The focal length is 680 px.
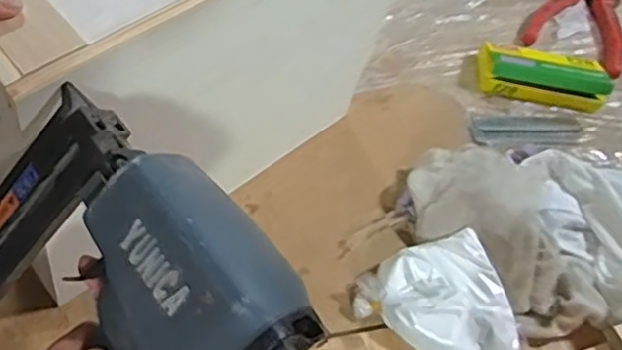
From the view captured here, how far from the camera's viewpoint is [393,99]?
739 millimetres

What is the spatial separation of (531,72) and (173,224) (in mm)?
567

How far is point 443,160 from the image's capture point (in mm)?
652

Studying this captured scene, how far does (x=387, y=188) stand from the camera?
678 millimetres

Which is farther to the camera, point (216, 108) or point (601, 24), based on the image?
point (601, 24)

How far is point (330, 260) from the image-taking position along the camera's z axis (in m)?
0.623

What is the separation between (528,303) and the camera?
610 mm

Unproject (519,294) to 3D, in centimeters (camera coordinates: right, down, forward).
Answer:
(16.4, 9.4, 61.1)

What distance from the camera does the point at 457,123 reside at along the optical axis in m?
0.743

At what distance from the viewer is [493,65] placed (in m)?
0.750

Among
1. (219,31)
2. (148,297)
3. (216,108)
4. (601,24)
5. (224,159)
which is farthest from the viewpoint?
(601,24)

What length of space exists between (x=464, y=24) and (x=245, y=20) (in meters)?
0.449

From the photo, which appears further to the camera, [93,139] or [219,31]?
[219,31]

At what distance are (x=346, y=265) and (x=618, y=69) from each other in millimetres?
402

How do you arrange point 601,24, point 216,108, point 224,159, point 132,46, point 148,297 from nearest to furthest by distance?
point 148,297, point 132,46, point 216,108, point 224,159, point 601,24

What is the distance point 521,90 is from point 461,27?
0.353ft

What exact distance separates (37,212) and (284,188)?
0.333 meters

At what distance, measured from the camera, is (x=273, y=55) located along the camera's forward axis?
1.641 feet

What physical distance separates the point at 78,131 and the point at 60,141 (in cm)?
1.1

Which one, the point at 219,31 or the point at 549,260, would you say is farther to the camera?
the point at 549,260

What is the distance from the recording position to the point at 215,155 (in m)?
0.543

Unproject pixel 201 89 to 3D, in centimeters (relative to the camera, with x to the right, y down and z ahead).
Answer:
(-7.5, -5.9, 46.1)

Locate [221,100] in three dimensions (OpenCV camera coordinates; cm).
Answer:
(-6.5, -5.4, 49.2)
